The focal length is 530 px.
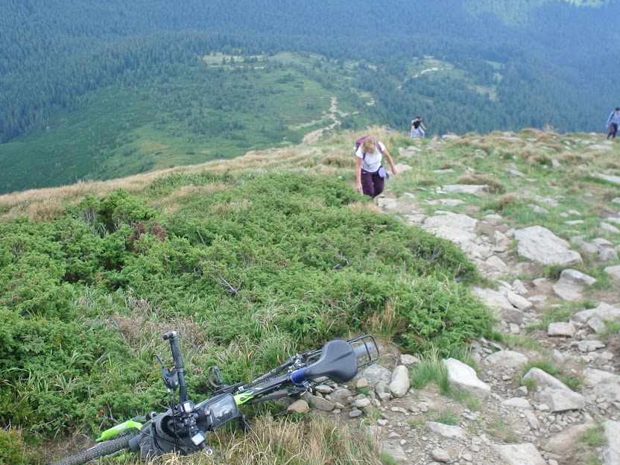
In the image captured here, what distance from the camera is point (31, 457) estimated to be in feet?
13.9

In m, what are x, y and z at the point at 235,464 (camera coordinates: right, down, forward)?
(-0.56, 1.73, 3.90)

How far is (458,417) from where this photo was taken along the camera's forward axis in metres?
4.75

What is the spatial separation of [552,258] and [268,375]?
19.8 feet

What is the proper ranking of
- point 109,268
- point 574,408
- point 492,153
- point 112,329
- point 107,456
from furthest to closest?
point 492,153, point 109,268, point 112,329, point 574,408, point 107,456

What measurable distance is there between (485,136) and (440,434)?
1865 cm

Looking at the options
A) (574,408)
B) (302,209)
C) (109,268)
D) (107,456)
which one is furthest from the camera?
(302,209)

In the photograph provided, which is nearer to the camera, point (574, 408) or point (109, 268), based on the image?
point (574, 408)

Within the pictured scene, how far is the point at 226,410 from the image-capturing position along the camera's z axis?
398 centimetres

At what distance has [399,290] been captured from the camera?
642 centimetres

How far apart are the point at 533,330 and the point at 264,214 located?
17.1 ft

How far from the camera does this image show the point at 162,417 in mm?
3910

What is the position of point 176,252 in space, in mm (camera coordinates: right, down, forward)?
(-1983, 298, 7924)

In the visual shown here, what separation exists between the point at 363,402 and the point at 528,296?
3.81 metres

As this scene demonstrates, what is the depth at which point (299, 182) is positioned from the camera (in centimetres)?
1237

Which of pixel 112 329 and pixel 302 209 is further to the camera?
pixel 302 209

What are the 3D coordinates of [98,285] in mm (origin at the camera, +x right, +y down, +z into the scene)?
(-2886, 732, 7258)

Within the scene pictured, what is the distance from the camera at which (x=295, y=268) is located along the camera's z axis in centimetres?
766

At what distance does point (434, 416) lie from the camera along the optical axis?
187 inches

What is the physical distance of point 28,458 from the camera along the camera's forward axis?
13.6 ft

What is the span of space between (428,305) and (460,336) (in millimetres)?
561

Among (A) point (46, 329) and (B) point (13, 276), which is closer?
(A) point (46, 329)

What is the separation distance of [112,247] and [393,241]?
4.36 meters
